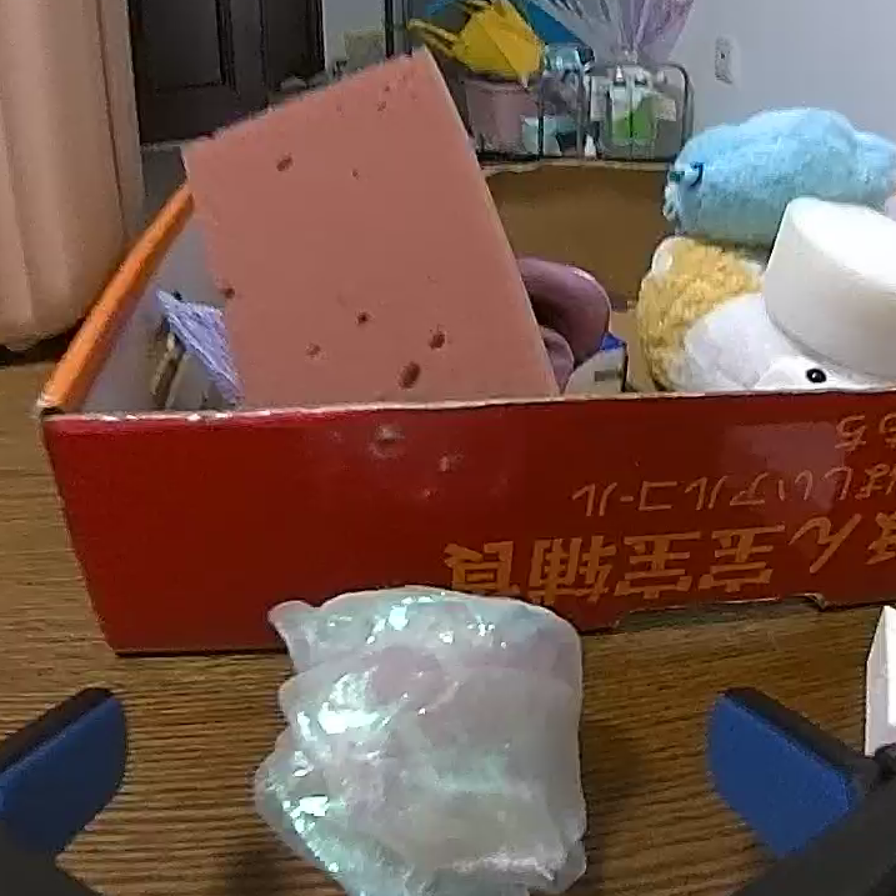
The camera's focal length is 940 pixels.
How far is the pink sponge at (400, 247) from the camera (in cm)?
22.3
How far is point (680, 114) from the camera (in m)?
1.874
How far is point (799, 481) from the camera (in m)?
0.210
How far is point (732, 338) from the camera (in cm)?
29.0
